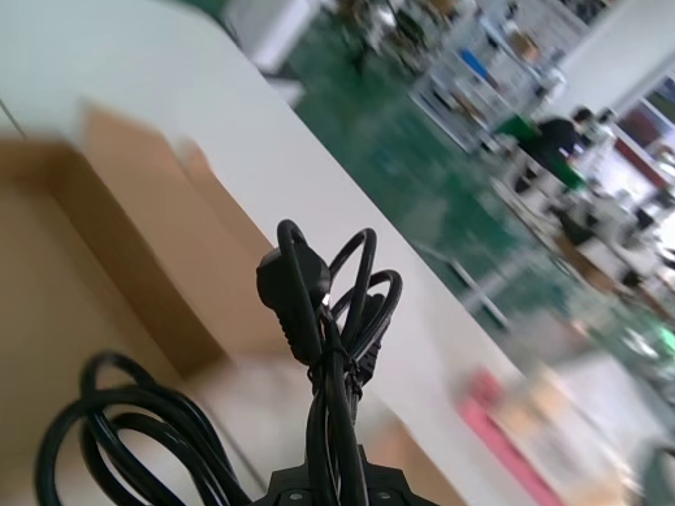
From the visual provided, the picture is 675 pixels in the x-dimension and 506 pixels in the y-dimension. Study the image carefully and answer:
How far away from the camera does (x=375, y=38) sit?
2.661 metres

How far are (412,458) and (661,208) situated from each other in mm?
5605

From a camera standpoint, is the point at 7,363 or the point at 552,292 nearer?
the point at 7,363

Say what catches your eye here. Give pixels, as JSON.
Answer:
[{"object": "plug", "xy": [295, 290]}]

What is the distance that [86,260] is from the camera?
41.5 cm

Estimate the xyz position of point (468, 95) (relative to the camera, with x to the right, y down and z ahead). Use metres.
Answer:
(1.452, -1.740, 5.766)

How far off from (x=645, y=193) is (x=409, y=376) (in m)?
5.813

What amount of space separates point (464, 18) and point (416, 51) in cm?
61.5

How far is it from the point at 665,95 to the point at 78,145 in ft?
20.871

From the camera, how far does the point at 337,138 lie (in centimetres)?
350.1

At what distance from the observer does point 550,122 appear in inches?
194.54

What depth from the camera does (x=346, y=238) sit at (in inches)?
29.84

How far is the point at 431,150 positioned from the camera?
16.193ft

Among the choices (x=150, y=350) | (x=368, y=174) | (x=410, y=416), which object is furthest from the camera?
(x=368, y=174)

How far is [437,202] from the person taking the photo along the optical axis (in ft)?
13.029

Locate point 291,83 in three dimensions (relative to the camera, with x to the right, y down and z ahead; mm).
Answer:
(-228, -841, 2574)

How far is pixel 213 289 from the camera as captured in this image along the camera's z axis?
44.0cm

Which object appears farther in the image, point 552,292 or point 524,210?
point 552,292
